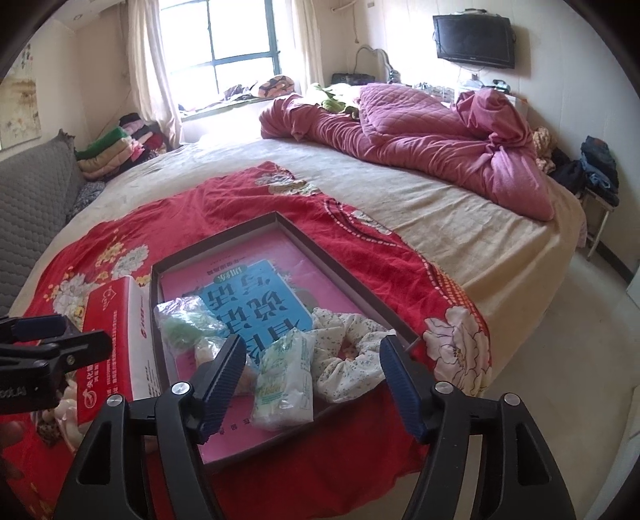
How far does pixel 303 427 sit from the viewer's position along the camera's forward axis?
163 mm

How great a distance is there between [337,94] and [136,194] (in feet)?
3.605

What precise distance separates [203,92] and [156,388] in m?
3.722

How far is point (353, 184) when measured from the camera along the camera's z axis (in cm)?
54.3

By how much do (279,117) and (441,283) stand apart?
3.374 feet

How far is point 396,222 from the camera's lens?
39.8 cm

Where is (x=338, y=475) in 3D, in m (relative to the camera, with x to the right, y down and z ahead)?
(0.019, 0.166, 0.153)

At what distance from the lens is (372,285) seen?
301mm

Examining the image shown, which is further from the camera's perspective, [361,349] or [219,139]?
[219,139]

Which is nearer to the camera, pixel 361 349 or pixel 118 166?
pixel 361 349

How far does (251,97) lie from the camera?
2.416m

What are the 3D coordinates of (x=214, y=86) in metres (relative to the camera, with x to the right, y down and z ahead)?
(-1.404, -2.604, 2.484)

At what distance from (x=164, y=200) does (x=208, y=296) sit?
486 millimetres

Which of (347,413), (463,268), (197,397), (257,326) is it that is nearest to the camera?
(197,397)

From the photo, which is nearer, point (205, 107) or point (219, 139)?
point (219, 139)

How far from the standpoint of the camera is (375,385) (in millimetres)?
159

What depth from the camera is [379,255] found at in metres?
0.332

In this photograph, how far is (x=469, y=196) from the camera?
0.464 meters

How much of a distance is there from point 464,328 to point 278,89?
3240 mm

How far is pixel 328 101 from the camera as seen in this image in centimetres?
88.8

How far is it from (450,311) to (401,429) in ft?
0.458

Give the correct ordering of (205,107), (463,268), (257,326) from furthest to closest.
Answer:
(205,107)
(463,268)
(257,326)

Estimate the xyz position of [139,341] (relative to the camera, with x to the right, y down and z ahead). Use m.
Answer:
(-0.170, 0.065, 0.188)
